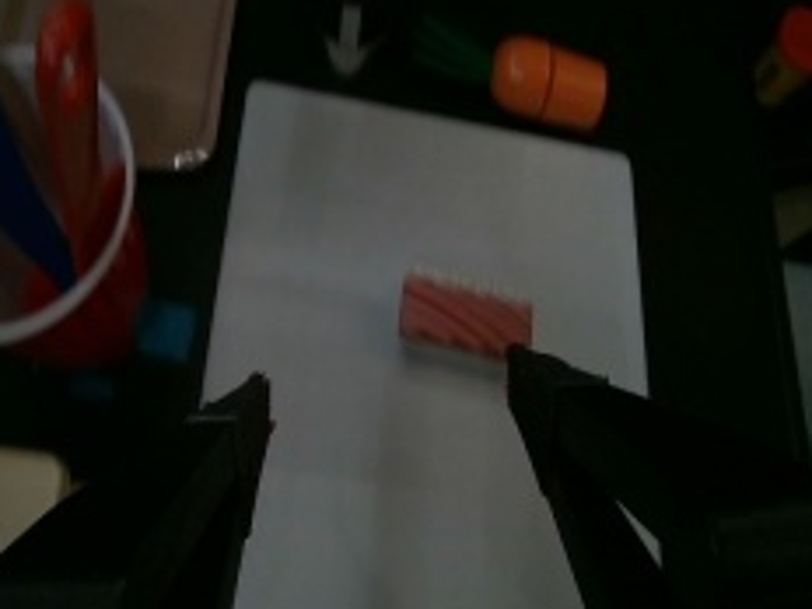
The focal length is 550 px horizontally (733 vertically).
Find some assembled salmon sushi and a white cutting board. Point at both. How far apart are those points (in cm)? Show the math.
Assembled salmon sushi: pixel (460, 316), depth ≈ 29.8 cm
White cutting board: pixel (351, 582), depth ≈ 29.4 cm
Gap across the image ≈ 12.2 cm
Depth gap = 29.8 - 29.4 = 0.4 cm
Total distance = √(gap across the image² + depth gap²) = √(12.2² + 0.4²) = 12.2 cm
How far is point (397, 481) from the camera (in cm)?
30.9
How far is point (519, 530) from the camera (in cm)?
31.2
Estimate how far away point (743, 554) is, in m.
0.072
